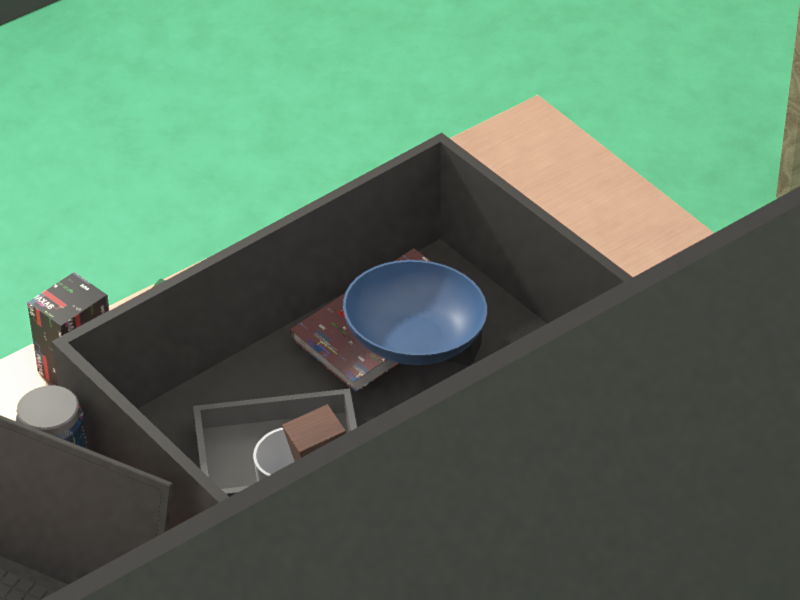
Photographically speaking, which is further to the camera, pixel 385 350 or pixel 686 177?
pixel 686 177

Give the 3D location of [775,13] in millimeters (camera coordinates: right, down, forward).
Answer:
(722, -551, 4839)

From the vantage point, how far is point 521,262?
10.484 ft

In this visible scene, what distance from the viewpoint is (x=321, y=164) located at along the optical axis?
4.524m

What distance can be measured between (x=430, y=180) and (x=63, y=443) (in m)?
0.682

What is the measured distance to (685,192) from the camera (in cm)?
445.9

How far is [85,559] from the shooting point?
9.369 feet

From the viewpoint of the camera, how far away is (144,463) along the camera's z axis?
9.509ft

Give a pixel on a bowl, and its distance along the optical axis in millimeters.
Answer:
[414, 311], 3136 millimeters

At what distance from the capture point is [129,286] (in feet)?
14.088

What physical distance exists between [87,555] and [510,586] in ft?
1.771

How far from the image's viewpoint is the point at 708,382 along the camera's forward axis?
102.33 inches

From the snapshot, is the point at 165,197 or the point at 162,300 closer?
the point at 162,300

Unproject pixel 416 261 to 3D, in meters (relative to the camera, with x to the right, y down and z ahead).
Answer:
(0.021, -0.048, 3.139)

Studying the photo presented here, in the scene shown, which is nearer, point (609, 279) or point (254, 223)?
point (609, 279)

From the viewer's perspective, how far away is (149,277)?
431.0cm

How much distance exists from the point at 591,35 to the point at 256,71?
643mm

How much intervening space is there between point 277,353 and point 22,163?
148.6 cm
